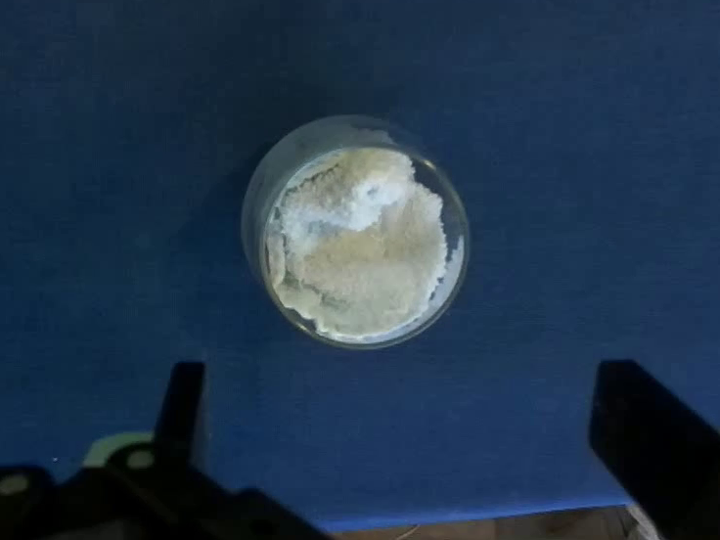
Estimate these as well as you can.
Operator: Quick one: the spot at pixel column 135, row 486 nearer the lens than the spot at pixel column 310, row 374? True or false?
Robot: True.
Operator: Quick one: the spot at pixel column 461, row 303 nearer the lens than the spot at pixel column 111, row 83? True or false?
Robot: False.
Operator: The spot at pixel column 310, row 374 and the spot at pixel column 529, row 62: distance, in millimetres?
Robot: 183 millimeters.
